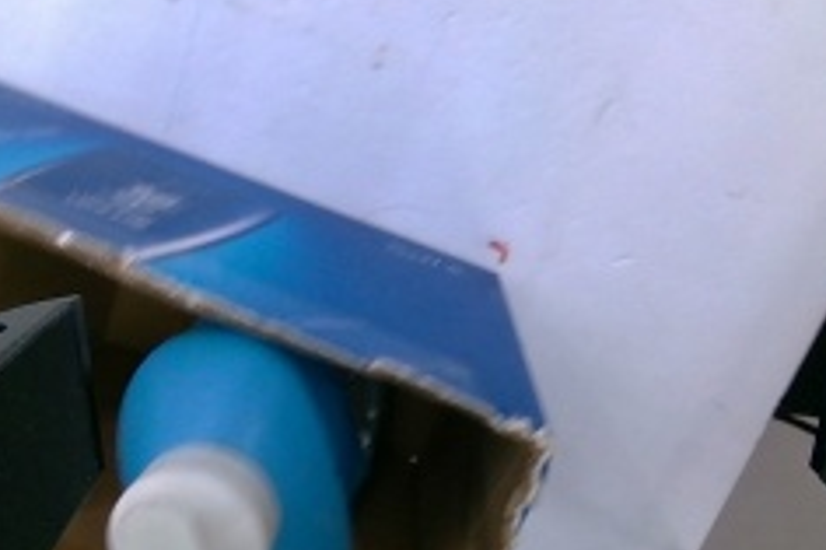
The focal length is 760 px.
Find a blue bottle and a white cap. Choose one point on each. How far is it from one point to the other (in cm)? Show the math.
Blue bottle: pixel (243, 467), depth ~ 16.0 cm
White cap: pixel (194, 527), depth ~ 14.5 cm
Gap across the image ~ 1.1 cm
Depth gap = 16.0 - 14.5 = 1.5 cm
Straight-line distance = sqrt(gap across the image**2 + depth gap**2) = sqrt(1.1**2 + 1.5**2) = 1.9 cm
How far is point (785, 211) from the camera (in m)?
0.321
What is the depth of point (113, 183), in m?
0.227
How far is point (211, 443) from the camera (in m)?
0.162
